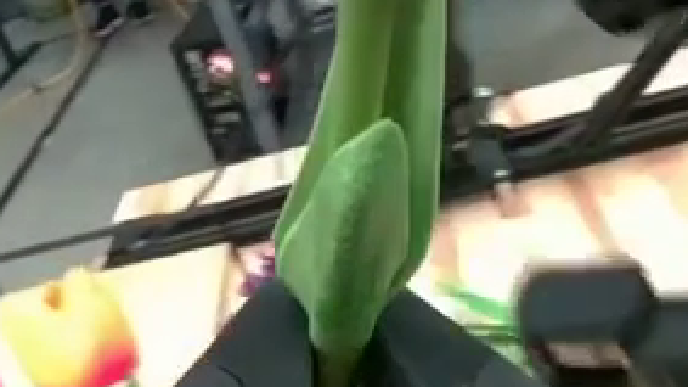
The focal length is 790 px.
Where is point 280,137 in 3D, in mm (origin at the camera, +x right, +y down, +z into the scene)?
(-203, -175, 2447)

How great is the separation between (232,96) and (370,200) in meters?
2.684

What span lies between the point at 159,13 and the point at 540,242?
3.810 m

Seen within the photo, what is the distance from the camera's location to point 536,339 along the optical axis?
0.247 m

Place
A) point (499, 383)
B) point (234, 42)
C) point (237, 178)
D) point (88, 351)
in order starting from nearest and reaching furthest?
1. point (499, 383)
2. point (88, 351)
3. point (237, 178)
4. point (234, 42)

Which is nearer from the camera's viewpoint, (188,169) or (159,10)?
(188,169)

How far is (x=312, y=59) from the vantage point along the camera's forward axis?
116.37 inches

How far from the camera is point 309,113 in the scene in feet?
8.440

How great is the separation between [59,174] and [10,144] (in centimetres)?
58.6

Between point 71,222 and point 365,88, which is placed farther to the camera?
point 71,222

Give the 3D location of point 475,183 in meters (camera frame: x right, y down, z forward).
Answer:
(0.128, -0.011, 0.804)

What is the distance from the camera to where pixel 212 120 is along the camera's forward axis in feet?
9.231

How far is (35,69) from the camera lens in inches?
172.25

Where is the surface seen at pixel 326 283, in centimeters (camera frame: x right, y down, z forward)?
(-0.2, 0.9, 8.4)

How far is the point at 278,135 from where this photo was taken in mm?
2400

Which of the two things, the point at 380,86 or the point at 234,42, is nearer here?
the point at 380,86

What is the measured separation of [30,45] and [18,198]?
197.5 cm

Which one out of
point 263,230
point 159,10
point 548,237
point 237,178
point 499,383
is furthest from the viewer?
point 159,10

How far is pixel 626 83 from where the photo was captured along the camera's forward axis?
2.525 feet

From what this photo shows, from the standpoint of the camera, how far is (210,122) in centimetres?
282.7

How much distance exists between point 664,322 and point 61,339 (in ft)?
0.632

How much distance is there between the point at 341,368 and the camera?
8.8 cm

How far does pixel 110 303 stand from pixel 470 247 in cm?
50.7
